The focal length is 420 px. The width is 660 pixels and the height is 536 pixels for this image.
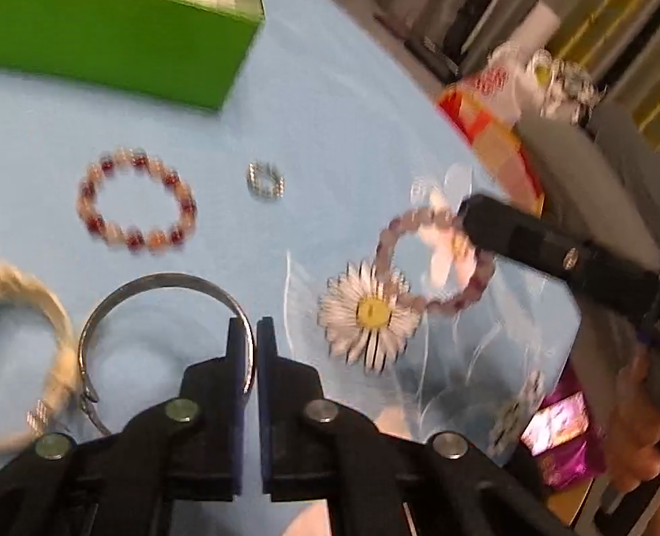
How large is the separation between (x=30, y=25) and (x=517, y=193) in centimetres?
85.0

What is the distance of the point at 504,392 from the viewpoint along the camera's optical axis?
25.6cm

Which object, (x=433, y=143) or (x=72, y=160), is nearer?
(x=72, y=160)

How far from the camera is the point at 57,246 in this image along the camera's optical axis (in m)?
0.144

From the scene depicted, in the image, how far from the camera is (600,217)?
33.35 inches

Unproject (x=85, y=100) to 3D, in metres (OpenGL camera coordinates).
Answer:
(-0.133, 0.093, -0.187)

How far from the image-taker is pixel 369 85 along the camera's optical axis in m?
0.377

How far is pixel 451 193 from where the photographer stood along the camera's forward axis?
348 millimetres

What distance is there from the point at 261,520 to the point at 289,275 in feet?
0.384

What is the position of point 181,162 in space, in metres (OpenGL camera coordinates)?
(-0.078, 0.055, -0.204)

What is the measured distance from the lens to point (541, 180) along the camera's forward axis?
33.79 inches

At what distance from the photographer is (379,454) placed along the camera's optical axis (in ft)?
0.238

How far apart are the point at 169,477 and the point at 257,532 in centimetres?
9.4

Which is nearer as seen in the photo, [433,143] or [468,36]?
[433,143]

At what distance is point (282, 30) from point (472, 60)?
6.748 feet

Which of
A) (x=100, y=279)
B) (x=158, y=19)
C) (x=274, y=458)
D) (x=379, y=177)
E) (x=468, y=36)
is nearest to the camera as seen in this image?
(x=274, y=458)

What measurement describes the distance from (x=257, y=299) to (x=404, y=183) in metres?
0.171

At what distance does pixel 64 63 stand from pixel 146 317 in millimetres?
152

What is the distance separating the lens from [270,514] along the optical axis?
14.2 centimetres

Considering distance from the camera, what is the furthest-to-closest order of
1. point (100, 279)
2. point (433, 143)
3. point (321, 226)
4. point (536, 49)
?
point (536, 49), point (433, 143), point (321, 226), point (100, 279)

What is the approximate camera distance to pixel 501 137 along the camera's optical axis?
83.3 cm

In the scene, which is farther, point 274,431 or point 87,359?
point 87,359

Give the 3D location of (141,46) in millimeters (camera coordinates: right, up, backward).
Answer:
(-97, 119, -182)
